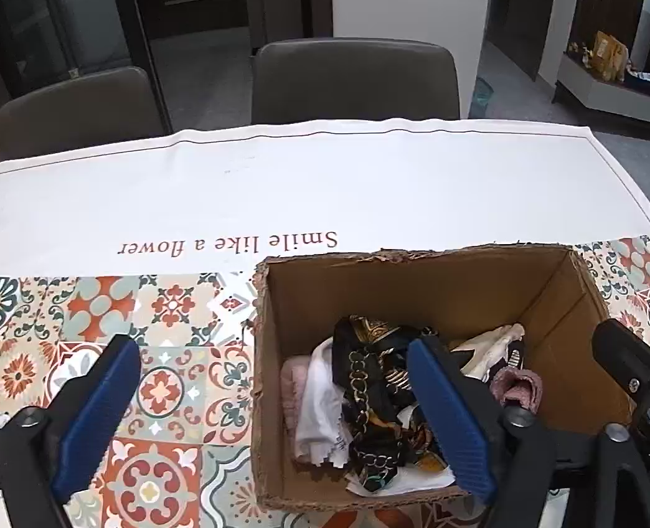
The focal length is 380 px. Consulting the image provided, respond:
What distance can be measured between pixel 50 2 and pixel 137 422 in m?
1.632

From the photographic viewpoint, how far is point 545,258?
0.258 meters

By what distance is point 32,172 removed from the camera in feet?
1.798

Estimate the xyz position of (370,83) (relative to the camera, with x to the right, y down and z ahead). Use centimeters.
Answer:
(8.7, -31.5, 61.9)

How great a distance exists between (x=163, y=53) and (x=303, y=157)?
9.389 feet

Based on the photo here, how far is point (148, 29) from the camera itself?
8.805 ft

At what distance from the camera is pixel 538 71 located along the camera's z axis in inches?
93.84

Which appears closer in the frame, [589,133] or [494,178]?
[494,178]

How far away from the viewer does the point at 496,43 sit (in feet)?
9.590

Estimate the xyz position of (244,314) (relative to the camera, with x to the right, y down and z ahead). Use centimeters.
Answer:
(-8.2, 5.4, 39.1)

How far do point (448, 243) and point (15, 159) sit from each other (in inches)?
32.10

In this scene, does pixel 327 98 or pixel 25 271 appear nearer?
pixel 25 271

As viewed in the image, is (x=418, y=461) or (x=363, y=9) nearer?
(x=418, y=461)

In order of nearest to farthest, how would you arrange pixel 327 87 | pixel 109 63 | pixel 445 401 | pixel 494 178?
pixel 445 401 < pixel 494 178 < pixel 327 87 < pixel 109 63

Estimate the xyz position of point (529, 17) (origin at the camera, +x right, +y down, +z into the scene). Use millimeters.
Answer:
(1763, -1931, 2327)

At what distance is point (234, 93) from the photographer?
6.898 feet

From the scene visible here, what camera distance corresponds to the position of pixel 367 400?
0.242 meters

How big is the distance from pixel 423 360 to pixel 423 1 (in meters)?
1.438

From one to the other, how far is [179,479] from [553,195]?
61.3 centimetres

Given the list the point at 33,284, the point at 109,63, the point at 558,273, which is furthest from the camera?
the point at 109,63

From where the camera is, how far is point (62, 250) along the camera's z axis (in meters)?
0.437

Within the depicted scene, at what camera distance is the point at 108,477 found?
27.4cm

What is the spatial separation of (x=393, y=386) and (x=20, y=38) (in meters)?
1.910
